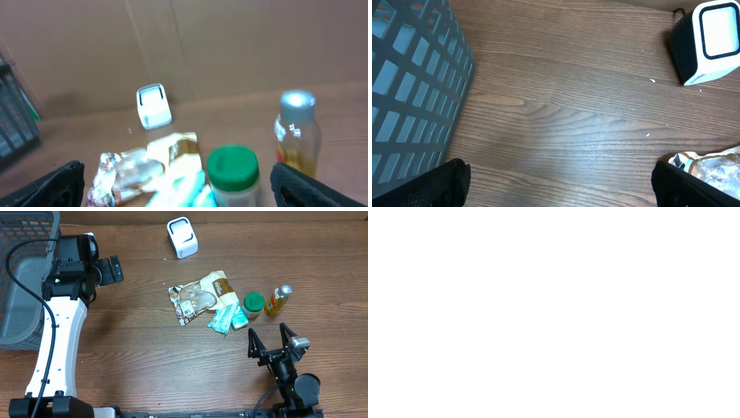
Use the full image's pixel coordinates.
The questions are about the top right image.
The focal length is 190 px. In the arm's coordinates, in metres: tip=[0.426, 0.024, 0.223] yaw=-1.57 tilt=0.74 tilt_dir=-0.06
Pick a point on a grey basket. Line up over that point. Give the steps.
Grey basket: pixel (412, 86)
Spot straight below the gripper: (548, 161)
Gap right in the image ≈ -0.131 m
Gap up in the image ≈ 0.068 m
Image right, in the arm's axes = (cos(yaw), sin(yaw)) = (cos(-1.57), sin(-1.57)) = (0.001, -1.000)
Image up, in the arm's axes = (-sin(yaw), cos(yaw)) = (1.000, 0.001)
Move = gap right × image right + gap up × image up = -0.131 × (0.001, -1.000) + 0.068 × (1.000, 0.001) = (0.068, 0.131) m
Target = tip + move = (0.426, 0.024) + (0.068, 0.131) = (0.494, 0.155) m
Length of the move = √(0.068² + 0.131²) = 0.148 m
Lined up before the move (within 0.02 m)? 0.148 ≥ 0.02, so no
